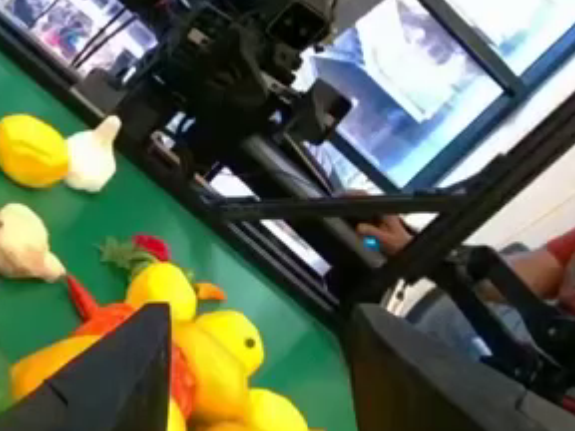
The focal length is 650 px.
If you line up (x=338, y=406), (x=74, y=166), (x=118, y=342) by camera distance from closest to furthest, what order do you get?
(x=118, y=342) < (x=74, y=166) < (x=338, y=406)

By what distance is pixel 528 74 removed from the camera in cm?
349.5

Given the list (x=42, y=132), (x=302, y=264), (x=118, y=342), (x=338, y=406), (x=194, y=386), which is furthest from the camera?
(x=302, y=264)

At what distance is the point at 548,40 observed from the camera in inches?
136.50

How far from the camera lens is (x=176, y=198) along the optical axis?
74.0 cm

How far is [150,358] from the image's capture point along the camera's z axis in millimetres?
83

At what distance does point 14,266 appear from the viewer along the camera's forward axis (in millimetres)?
366

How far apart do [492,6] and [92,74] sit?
3.017 meters

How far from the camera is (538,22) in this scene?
343.6cm

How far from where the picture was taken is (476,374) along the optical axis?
8.5 cm

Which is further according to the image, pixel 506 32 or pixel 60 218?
pixel 506 32

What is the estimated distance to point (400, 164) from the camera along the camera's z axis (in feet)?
11.973

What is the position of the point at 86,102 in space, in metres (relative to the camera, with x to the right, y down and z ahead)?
(-0.226, -0.127, 0.703)

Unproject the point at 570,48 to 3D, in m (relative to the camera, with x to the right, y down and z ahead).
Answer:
(1.367, -0.821, 3.428)

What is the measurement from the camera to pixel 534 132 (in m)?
0.764

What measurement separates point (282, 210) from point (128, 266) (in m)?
0.288

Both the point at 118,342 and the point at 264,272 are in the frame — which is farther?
the point at 264,272

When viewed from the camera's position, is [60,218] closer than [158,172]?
Yes

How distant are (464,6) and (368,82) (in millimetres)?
580

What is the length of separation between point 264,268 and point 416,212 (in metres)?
0.186

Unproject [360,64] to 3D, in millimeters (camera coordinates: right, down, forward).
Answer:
(363, -786, 3477)

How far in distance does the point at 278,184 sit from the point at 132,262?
1.811ft
